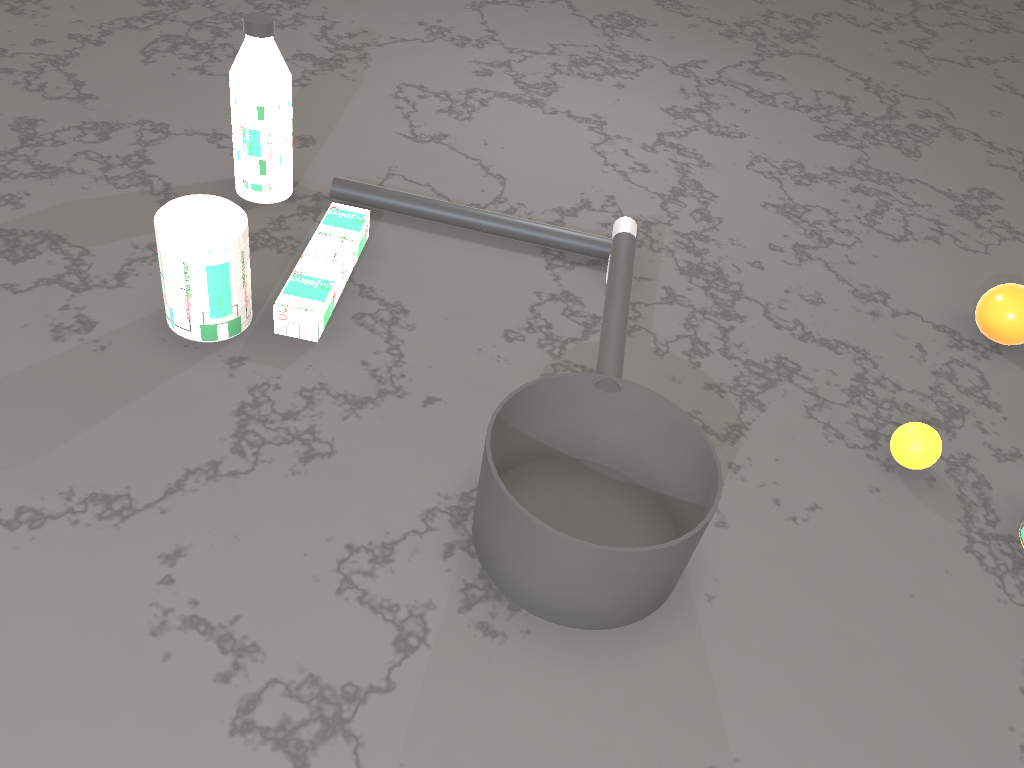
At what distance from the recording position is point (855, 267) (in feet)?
3.475

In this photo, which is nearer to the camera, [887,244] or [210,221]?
[210,221]

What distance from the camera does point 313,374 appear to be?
0.781 meters

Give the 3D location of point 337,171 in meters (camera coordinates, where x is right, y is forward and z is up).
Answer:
(-0.202, 1.036, 0.246)

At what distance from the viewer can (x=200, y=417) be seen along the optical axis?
72.3 centimetres

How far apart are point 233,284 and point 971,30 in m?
1.709

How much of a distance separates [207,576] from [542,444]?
0.274 metres

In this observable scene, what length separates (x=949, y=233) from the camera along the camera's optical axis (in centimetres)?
116.0

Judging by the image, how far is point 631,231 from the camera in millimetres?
991

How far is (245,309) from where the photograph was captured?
2.595 ft

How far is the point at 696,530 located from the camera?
1.940 ft

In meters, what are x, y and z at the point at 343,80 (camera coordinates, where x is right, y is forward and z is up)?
(-0.228, 1.211, 0.411)

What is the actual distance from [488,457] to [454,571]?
0.327ft

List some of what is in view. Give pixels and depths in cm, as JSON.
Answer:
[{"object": "hammer", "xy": [479, 219], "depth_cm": 96.9}, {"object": "pot", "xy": [593, 485], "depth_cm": 73.0}]

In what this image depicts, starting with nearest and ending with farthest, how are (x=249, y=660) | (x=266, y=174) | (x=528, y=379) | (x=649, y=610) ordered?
(x=249, y=660) → (x=649, y=610) → (x=528, y=379) → (x=266, y=174)

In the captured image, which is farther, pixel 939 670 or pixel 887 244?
pixel 887 244

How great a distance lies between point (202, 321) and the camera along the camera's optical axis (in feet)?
2.520

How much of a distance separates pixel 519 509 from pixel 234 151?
56.6 cm
